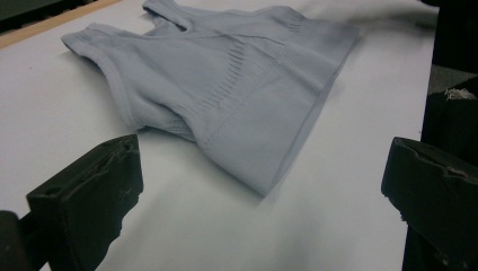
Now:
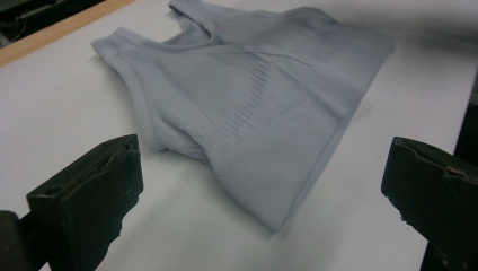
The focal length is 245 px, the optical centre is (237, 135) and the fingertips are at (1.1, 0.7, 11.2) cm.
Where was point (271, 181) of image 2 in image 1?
[256, 147]
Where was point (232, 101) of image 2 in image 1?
[212, 78]
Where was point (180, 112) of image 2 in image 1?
[159, 88]
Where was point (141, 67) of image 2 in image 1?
[116, 52]
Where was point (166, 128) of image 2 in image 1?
[144, 103]
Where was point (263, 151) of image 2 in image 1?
[245, 121]
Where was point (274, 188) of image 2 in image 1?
[260, 154]
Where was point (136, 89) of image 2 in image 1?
[112, 71]
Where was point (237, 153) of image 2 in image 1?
[220, 122]
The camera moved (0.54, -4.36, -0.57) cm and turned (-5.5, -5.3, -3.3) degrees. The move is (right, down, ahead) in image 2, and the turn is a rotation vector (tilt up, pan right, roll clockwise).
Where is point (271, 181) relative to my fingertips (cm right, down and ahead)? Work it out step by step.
Match in image 1: (256, 147)
Lens distortion: small
Without the rotation = (256, 147) rotated by (5.5, 5.3, 3.3) degrees = (279, 125)
Parallax in y = 125 - 181 = -56 px
Pixels from centre = 125 - 135 = -10 px
Depth = (focal length * move down - pixels from centre * move ahead) / parallax = (245 * (-4.36) - (-10) * (-0.57)) / (-56) = (-1068.2 - 5.7) / (-56) = -1073.9 / (-56) = 19.2 cm
Right of the camera = (x - centre x) * depth / focal length = (271 - 237) * 19.2 / 245 = 2.7 cm
Down from the camera = (y - centre y) * depth / focal length = (181 - 135) * 19.2 / 245 = 3.6 cm
Offset = (right, down, depth) - fingertips = (2.7, 3.6, 19.2) - (1.1, 0.7, 11.2) = (1.6, 2.9, 8.0) cm
If I closed now, would that point be between the fingertips? no
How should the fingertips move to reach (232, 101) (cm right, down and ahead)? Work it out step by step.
Match in image 1: (212, 78)
Lens distortion: small
Without the rotation = (212, 78) rotated by (5.5, 5.3, 3.3) degrees = (238, 52)
Parallax in y = 52 - 101 = -49 px
Pixels from centre = 52 - 135 = -83 px
Depth = (focal length * move down - pixels from centre * move ahead) / parallax = (245 * (-4.36) - (-83) * (-0.57)) / (-49) = (-1068.2 - 47.31) / (-49) = -1115.51 / (-49) = 22.8 cm
Right of the camera = (x - centre x) * depth / focal length = (232 - 237) * 22.8 / 245 = -0.5 cm
Down from the camera = (y - centre y) * depth / focal length = (101 - 135) * 22.8 / 245 = -3.2 cm
Offset = (right, down, depth) - fingertips = (-0.5, -3.2, 22.8) - (1.1, 0.7, 11.2) = (-1.6, -3.9, 11.6) cm
If I closed now, would that point be between the fingertips? no
